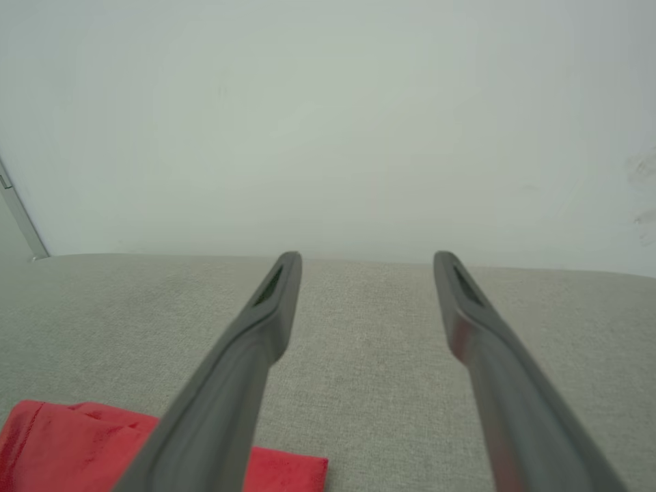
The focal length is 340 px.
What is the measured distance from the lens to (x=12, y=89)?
775 mm

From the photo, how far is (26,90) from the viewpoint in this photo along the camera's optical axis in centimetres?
76.6

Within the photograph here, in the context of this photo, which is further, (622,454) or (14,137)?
(14,137)

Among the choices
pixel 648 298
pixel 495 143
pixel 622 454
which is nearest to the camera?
pixel 622 454

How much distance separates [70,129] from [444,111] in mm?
799

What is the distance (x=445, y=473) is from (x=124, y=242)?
2.971 ft

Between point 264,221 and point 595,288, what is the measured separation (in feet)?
1.943

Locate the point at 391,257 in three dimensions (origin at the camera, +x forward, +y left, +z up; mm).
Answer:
(676, -129, -23)

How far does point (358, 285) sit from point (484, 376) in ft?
1.208

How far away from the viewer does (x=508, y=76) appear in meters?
0.489

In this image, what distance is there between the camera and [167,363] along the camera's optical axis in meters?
0.342

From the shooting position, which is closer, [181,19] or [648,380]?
[648,380]

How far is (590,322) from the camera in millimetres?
325

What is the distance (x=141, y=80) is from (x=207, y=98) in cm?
14.2

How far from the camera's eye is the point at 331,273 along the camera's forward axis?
1.560 ft

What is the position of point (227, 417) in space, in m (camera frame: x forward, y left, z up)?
(0.064, 0.019, -0.032)

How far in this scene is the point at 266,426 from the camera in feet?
0.868

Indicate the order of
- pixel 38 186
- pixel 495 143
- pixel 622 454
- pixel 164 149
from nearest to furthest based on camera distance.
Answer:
pixel 622 454 → pixel 495 143 → pixel 164 149 → pixel 38 186

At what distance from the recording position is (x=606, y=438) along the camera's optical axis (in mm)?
217

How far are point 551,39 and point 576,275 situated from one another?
0.350 meters

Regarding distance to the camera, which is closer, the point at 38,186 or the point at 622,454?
the point at 622,454

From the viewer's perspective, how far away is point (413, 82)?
53.6 centimetres

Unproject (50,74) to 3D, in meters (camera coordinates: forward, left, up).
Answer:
(0.731, 0.581, 0.359)
